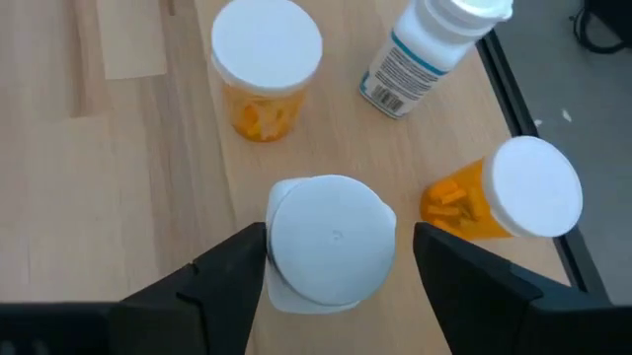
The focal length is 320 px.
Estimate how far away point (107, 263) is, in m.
0.196
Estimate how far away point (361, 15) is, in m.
0.229
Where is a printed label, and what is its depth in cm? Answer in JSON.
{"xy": [404, 76], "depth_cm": 17.1}
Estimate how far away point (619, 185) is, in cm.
134.6
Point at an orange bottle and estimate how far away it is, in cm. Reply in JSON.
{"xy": [265, 67], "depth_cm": 12.7}
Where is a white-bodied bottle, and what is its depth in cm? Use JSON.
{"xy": [331, 240], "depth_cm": 9.4}
